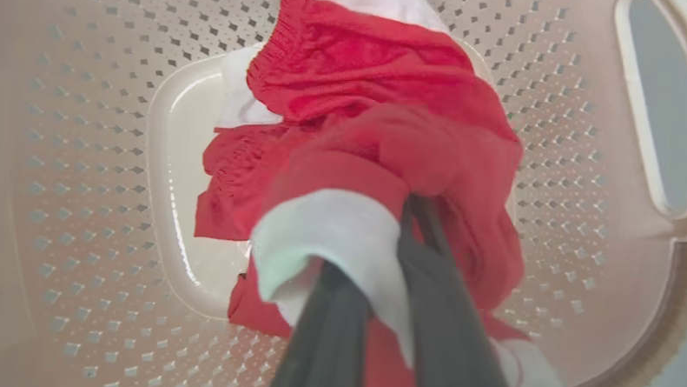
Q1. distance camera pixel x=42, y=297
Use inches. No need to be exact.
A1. 8 in

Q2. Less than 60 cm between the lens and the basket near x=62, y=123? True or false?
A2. True

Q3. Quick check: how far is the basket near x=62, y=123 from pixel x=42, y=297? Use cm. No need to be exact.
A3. 9 cm

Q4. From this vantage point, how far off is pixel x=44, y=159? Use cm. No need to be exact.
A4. 22 cm

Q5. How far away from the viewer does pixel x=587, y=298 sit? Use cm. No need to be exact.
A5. 21 cm

